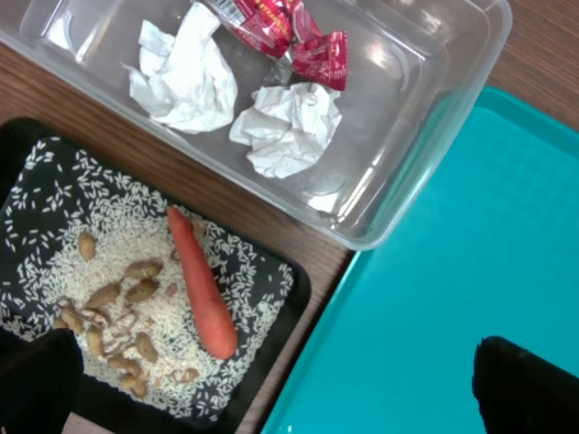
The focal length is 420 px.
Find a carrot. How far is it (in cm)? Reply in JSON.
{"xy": [214, 321], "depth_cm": 32.8}
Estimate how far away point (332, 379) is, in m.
0.364
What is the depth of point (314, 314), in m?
0.363
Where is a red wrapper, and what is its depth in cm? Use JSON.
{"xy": [254, 0], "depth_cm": 31.7}
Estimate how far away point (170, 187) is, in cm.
35.2
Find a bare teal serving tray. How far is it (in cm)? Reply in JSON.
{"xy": [531, 255], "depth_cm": 36.8}
